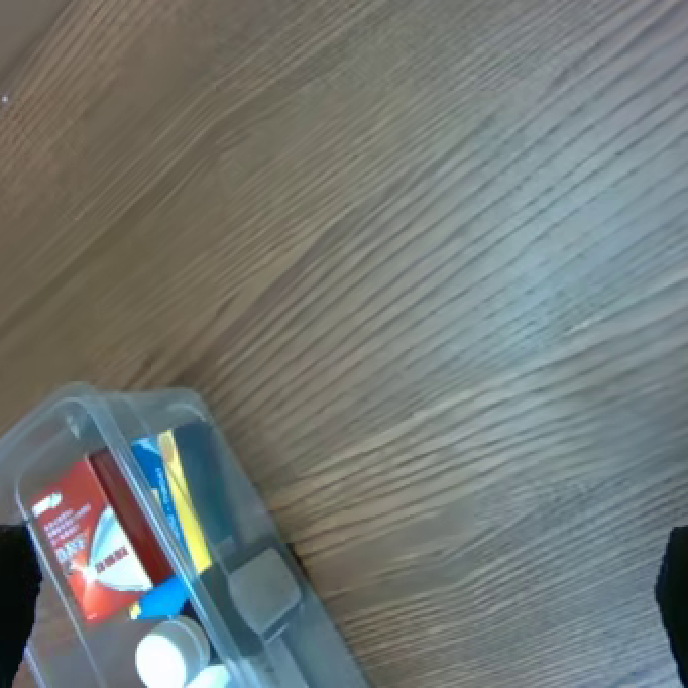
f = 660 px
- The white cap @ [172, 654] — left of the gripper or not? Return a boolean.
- true
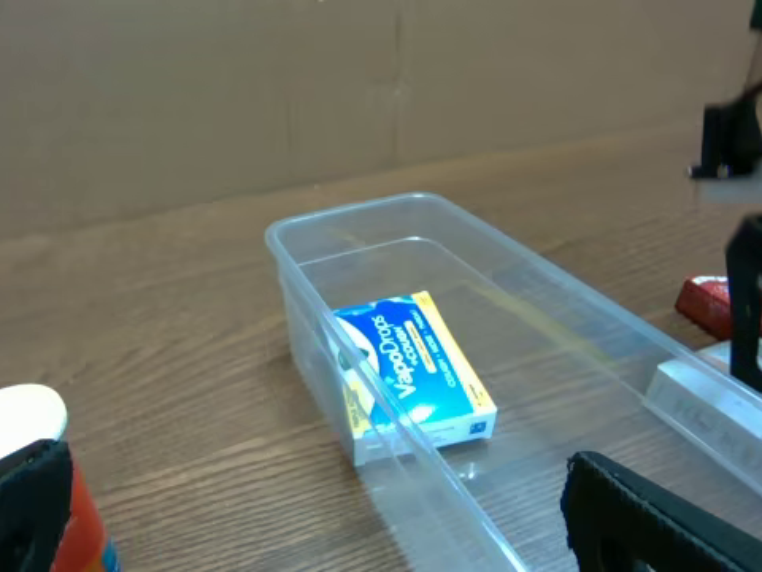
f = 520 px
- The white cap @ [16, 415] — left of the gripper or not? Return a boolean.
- true
